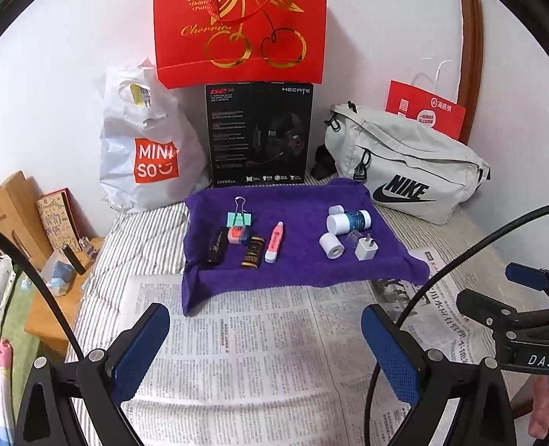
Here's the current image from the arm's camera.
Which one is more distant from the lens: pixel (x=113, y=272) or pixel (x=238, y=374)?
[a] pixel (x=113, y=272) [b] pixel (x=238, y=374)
a

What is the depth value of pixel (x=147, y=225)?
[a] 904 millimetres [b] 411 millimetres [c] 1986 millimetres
b

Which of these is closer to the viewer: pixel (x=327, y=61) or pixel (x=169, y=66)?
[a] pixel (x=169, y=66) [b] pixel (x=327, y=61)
a

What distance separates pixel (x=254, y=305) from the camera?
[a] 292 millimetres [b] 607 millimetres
a

